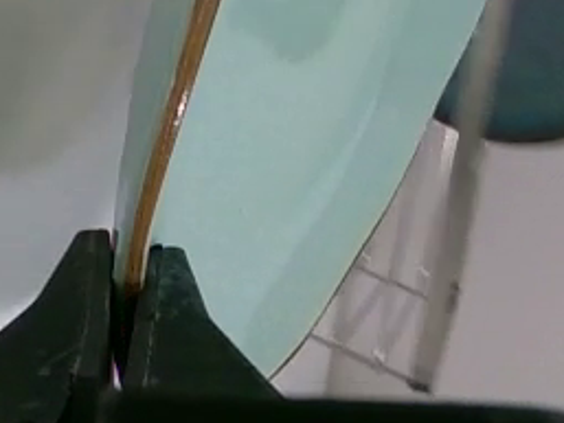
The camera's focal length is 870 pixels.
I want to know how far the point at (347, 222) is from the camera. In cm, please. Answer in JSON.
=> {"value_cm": 24.8}
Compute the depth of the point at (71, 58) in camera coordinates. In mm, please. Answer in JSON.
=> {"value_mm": 256}
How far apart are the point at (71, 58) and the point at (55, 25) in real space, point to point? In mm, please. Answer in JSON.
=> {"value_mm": 15}
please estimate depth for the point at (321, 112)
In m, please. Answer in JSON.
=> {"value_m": 0.211}
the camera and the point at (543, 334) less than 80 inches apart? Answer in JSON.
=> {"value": true}
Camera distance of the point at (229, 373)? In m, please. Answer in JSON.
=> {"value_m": 0.089}
